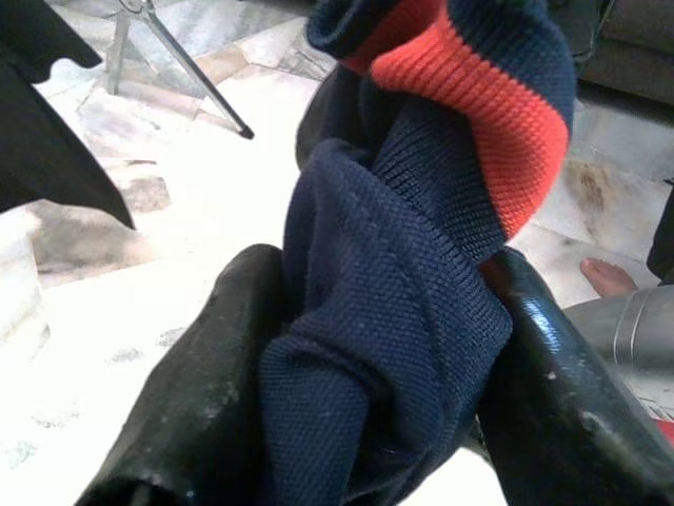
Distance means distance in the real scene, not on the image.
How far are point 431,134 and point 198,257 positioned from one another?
89.9cm

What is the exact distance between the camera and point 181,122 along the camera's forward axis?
1.080 metres

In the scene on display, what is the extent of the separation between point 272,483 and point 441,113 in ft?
0.177

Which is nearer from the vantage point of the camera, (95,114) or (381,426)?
(381,426)

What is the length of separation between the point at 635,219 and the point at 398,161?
119.4 cm

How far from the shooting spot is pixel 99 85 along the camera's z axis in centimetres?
113.2

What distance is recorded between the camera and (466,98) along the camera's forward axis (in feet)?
0.182

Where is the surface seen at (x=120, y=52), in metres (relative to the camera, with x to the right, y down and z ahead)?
(-0.588, -0.559, 1.131)

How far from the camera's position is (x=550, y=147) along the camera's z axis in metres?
0.061

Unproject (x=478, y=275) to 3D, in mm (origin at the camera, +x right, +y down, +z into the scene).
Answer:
(20, 3, 61)

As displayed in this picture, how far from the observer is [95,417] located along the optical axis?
74.0 centimetres

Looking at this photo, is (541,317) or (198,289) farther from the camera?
(198,289)

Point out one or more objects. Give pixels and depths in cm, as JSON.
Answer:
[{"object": "knit", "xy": [400, 317], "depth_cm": 5.6}]

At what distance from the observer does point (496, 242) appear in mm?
64

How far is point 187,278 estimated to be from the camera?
2.881 feet

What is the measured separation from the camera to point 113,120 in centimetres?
107.2

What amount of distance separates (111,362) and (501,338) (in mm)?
871
